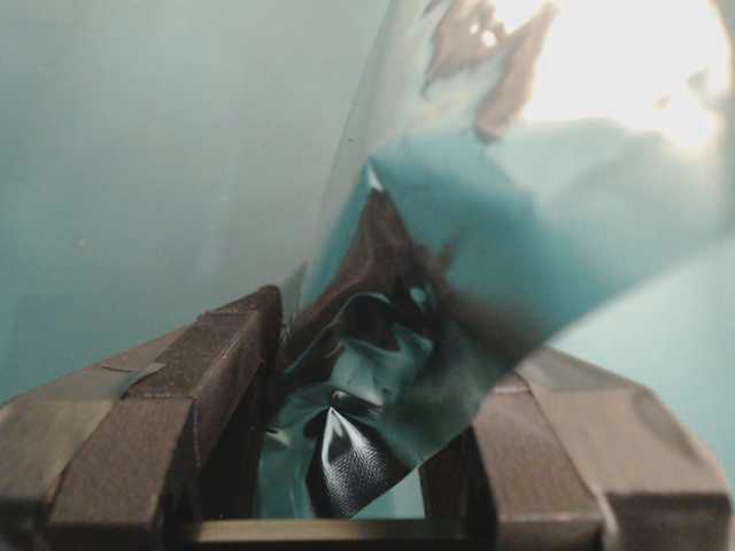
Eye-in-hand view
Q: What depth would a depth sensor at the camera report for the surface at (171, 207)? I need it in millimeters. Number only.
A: 183
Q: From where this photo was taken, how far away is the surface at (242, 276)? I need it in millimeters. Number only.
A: 177
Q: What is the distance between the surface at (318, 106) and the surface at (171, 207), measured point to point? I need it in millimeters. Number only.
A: 51
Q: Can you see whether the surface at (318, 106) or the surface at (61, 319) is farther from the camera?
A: surface at (318, 106)
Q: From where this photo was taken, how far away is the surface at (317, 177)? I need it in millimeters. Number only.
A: 194
